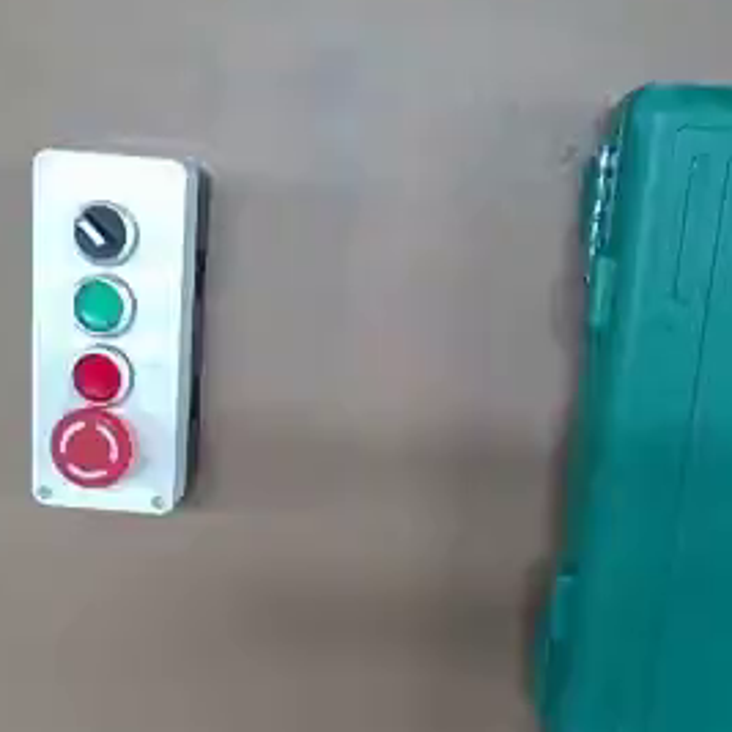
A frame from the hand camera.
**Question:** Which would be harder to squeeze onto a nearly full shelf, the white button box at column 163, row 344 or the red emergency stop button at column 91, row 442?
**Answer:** the white button box

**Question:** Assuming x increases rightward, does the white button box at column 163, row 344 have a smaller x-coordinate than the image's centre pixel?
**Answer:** yes

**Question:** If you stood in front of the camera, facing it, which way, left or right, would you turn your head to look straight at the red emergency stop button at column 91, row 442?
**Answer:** right

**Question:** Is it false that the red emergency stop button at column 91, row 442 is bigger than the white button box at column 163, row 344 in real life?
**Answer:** yes

